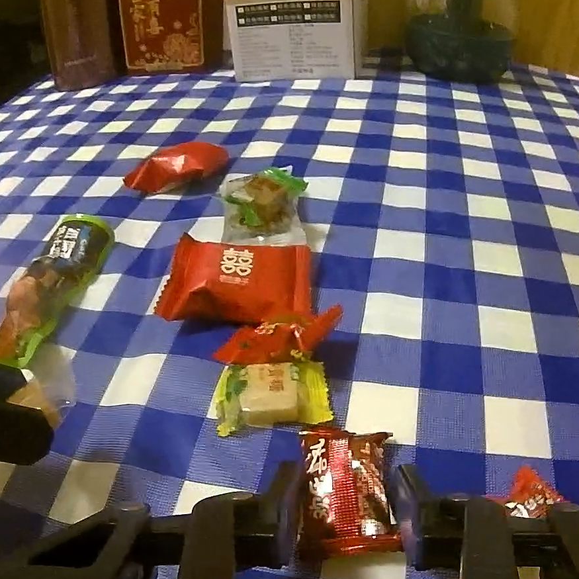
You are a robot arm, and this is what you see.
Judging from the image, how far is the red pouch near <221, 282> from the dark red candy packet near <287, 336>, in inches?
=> Straight line: 1.8 inches.
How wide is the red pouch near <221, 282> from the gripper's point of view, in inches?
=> Around 1.4 inches, I'd say.
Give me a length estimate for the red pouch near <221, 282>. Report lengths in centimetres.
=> close to 6.6 centimetres
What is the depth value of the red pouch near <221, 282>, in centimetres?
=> It's about 21.1 centimetres away.
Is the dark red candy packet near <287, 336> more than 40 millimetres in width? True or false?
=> false
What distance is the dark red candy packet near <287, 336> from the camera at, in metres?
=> The camera is 0.191 metres from the dark red candy packet near <287, 336>.
